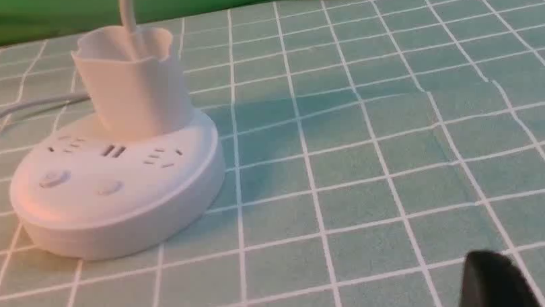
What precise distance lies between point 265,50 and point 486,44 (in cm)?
19.0

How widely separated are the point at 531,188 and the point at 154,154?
0.230m

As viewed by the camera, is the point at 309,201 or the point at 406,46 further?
the point at 406,46

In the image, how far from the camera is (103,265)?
0.363m

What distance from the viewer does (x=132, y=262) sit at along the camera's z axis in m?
0.360

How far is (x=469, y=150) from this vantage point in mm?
387

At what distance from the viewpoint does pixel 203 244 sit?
1.185 feet

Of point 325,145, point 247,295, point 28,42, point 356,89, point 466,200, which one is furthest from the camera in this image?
point 28,42

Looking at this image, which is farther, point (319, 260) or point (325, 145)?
point (325, 145)

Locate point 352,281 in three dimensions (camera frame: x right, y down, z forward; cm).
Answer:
(4.2, 6.7, 32.0)

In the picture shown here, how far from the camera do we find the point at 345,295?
314 mm

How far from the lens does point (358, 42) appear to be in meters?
0.530

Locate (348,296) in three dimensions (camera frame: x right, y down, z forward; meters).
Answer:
(0.039, 0.073, 0.313)

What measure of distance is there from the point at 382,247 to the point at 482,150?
10.4 cm

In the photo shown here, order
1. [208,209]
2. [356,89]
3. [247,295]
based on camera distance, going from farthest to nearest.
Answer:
1. [356,89]
2. [208,209]
3. [247,295]

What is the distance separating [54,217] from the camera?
36.1 centimetres

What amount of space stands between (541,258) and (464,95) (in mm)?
158

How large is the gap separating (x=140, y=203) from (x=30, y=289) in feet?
0.253

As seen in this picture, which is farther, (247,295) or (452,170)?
(452,170)

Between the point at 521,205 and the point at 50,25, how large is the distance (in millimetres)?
496

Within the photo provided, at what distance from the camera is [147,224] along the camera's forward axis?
36.0 centimetres

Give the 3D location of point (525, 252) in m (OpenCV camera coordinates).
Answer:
(0.132, 0.052, 0.315)

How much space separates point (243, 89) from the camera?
497 millimetres
